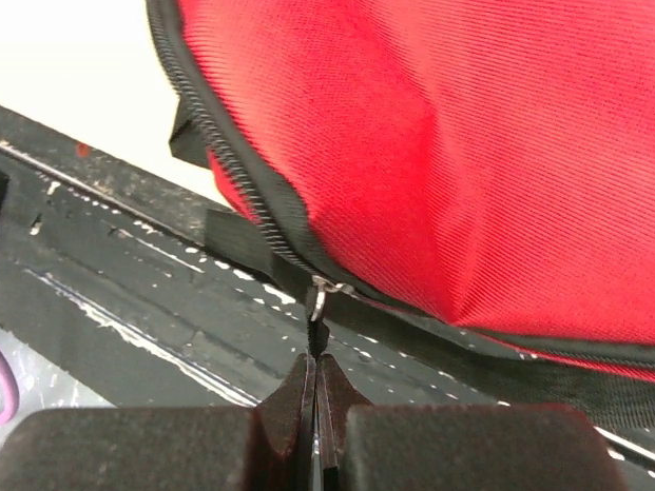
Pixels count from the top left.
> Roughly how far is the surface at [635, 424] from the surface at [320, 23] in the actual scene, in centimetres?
That's roughly 18.4 centimetres.
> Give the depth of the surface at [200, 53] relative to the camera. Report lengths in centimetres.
Its depth is about 12.3 centimetres.
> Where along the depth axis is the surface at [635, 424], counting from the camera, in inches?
Somewhere near 6.8 inches.
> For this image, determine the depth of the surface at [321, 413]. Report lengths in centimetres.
It's roughly 9.2 centimetres from the lens.
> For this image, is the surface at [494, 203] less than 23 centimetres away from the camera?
yep
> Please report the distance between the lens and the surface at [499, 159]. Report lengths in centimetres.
15.2 centimetres, roughly.
